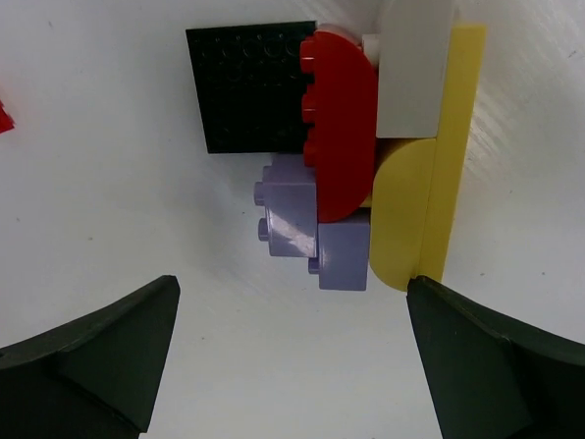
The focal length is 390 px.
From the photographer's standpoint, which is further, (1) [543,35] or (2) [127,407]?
(1) [543,35]

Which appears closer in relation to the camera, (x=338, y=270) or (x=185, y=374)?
(x=338, y=270)

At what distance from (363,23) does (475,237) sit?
10.1 centimetres

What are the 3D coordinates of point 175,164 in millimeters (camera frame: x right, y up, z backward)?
(-53, 25, -176)

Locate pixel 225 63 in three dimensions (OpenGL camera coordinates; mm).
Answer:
(-25, 58, -145)

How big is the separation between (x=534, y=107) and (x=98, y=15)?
16.7cm

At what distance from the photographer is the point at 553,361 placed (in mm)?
66

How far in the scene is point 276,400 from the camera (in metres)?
0.251

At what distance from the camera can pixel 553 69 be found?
133 millimetres

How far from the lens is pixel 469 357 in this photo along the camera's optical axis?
0.096 meters

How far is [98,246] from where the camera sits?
0.209 metres

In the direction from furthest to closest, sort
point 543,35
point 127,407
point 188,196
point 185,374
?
point 185,374 > point 188,196 > point 543,35 > point 127,407

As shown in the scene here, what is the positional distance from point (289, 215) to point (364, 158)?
0.035 m

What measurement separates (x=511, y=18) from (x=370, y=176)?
0.070 m

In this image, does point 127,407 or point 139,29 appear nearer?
point 127,407

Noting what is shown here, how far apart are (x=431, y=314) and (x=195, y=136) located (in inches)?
4.65

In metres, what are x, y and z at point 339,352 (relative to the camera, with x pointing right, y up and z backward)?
(0.027, -0.076, -0.219)

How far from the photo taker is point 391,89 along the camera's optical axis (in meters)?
0.118

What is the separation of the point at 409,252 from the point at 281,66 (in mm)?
83

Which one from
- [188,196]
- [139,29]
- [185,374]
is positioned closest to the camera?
[139,29]

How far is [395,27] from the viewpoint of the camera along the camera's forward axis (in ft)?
0.360

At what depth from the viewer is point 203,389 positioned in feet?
0.846

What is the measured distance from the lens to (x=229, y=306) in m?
0.215
